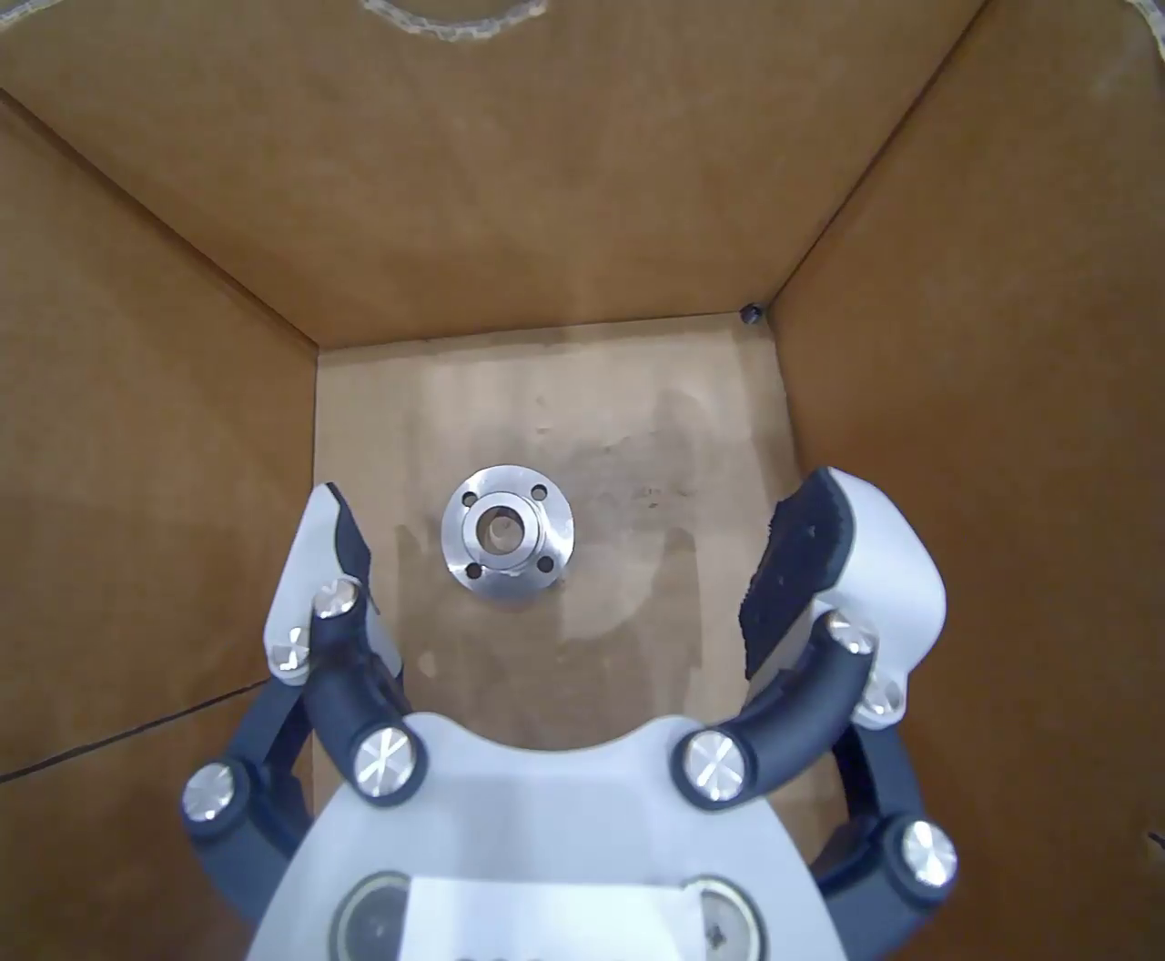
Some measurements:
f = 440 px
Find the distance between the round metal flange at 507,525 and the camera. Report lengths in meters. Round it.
0.19

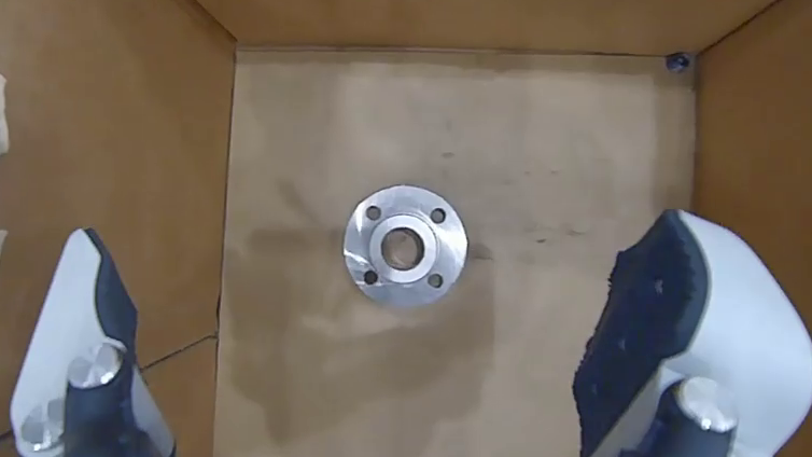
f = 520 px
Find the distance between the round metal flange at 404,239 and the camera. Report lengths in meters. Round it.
0.24

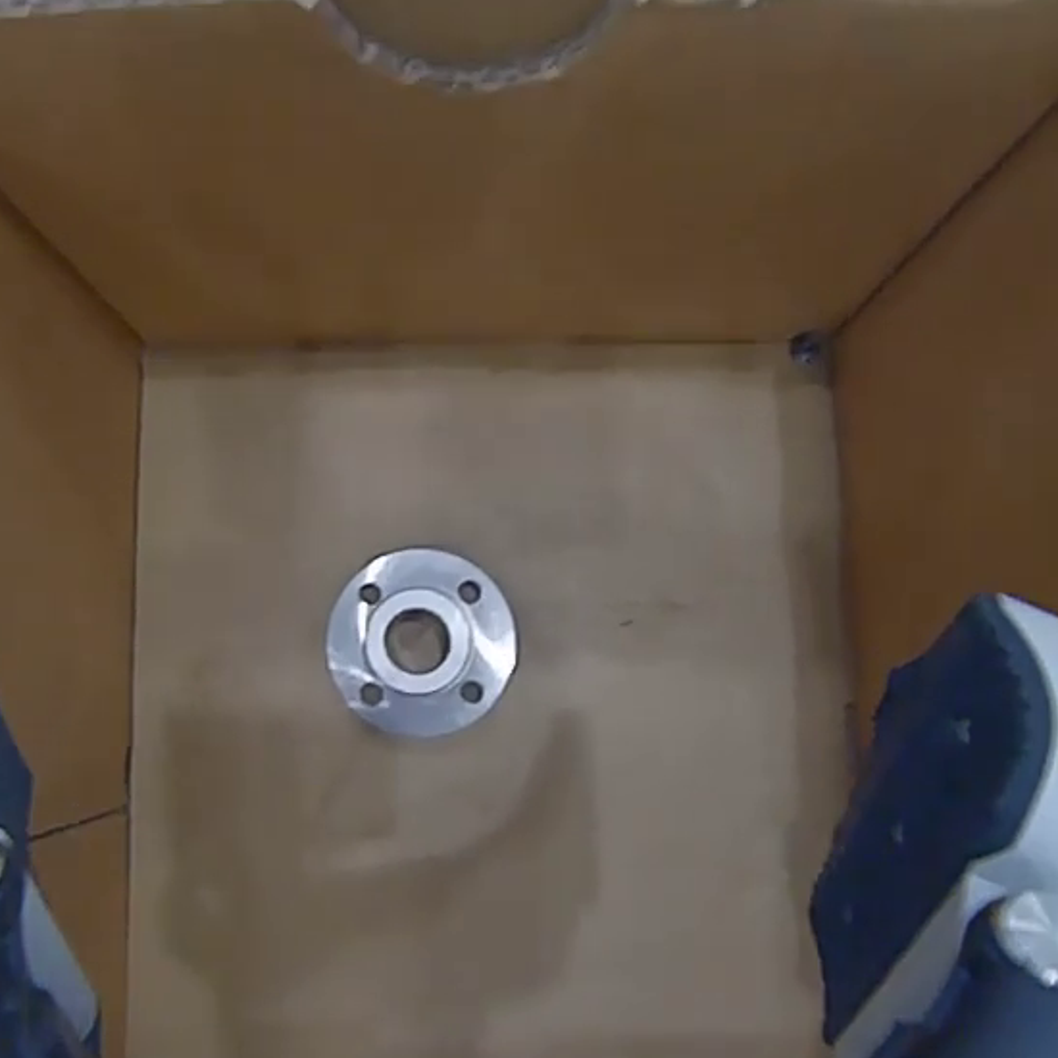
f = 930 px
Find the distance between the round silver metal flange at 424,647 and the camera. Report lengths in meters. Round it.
0.28

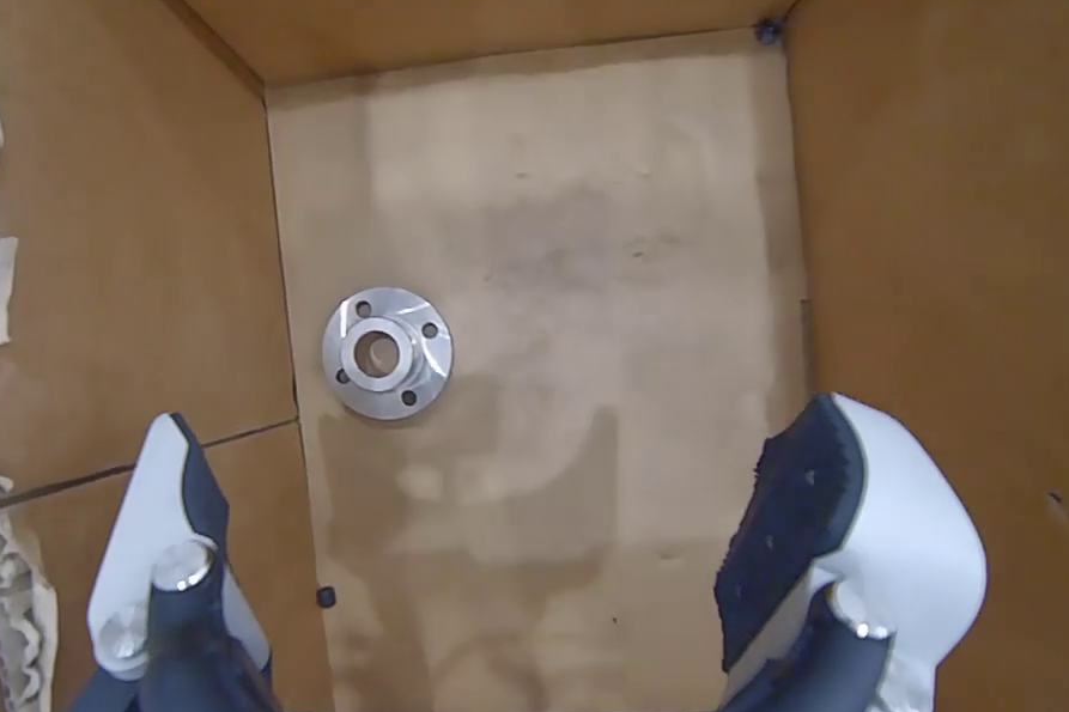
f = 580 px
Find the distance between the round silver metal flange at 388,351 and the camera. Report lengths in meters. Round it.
0.24

